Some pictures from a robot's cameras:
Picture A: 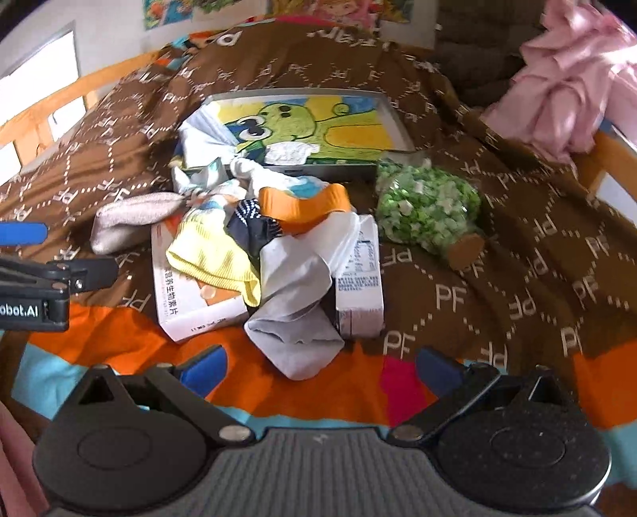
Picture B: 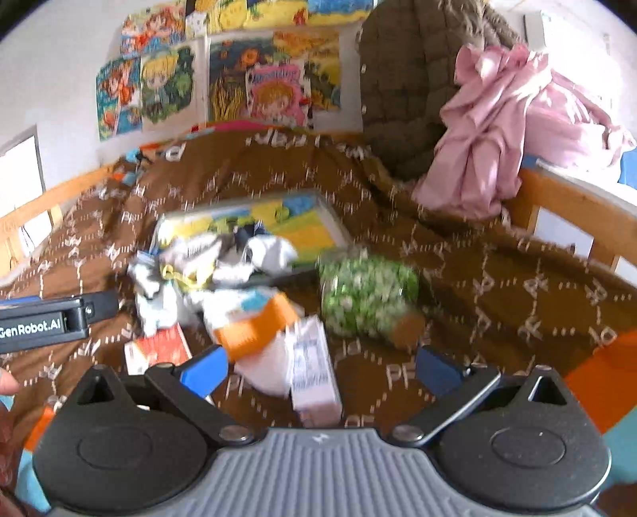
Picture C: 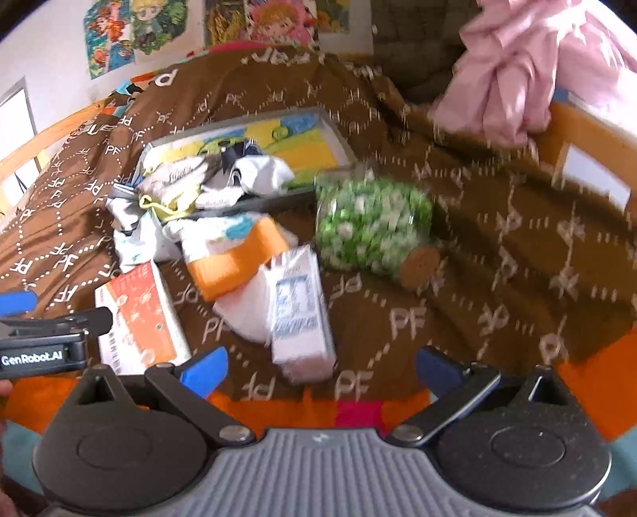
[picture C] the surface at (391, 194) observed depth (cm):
31.1
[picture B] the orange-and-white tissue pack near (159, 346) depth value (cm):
29.9
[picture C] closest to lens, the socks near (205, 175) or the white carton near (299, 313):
white carton
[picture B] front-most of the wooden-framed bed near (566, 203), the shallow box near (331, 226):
wooden-framed bed
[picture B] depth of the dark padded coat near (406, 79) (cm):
66.6
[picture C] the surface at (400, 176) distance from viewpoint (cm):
41.0
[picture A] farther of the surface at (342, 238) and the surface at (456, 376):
surface at (342, 238)
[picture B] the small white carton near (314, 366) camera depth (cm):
28.1
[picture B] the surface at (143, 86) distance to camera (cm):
90.7
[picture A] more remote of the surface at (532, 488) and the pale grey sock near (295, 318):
pale grey sock near (295, 318)
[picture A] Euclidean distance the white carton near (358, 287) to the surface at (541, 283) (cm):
19.2
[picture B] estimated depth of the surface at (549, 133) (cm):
36.8
